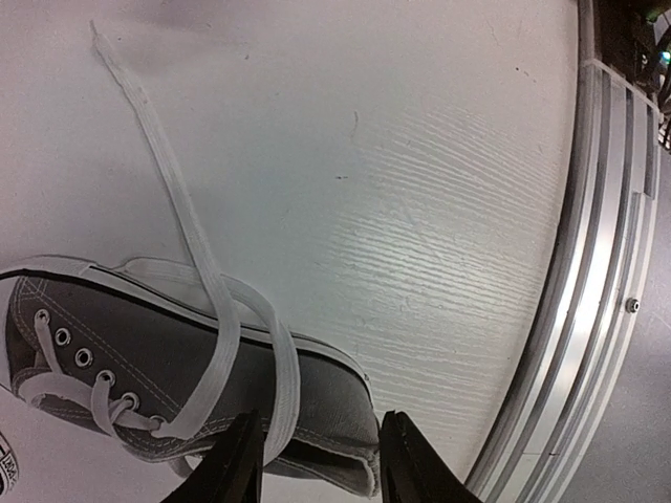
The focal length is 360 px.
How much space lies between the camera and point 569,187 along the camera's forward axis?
0.20 m

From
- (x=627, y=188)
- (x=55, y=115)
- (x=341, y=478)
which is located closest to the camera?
(x=341, y=478)

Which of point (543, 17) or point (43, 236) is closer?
point (43, 236)

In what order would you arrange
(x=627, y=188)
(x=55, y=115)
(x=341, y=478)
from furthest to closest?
1. (x=627, y=188)
2. (x=55, y=115)
3. (x=341, y=478)

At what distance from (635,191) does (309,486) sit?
31.0 centimetres

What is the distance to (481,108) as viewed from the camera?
0.646 ft

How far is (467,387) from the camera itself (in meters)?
0.20

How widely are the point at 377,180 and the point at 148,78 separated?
0.15 meters

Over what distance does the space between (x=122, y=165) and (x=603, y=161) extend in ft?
1.03

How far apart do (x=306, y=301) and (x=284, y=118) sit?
0.10m

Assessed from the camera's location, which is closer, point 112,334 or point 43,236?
point 112,334

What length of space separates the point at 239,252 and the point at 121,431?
0.11m

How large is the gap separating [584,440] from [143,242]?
1.097 ft

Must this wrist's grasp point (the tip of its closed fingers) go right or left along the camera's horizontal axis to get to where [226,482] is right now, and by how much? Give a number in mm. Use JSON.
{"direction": "left", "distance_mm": 20}

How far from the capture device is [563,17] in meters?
0.20

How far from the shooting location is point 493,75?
0.20m

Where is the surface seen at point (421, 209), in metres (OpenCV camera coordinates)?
(0.053, -0.020, 0.194)

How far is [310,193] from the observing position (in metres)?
0.19

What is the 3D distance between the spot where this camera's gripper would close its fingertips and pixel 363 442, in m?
0.05

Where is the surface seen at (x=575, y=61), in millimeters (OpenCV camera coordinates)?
(192, -142, 205)

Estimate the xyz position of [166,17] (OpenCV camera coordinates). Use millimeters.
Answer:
(-101, -144, 178)

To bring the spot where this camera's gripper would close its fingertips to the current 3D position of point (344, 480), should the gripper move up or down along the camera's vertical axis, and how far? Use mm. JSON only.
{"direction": "down", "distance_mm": 41}

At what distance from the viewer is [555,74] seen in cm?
20.3

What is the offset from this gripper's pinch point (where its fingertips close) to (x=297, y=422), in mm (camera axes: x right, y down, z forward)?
(-12, 20, 38)

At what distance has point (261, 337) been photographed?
16.9 cm

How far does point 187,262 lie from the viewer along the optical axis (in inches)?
7.19

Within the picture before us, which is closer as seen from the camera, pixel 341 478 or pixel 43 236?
pixel 341 478
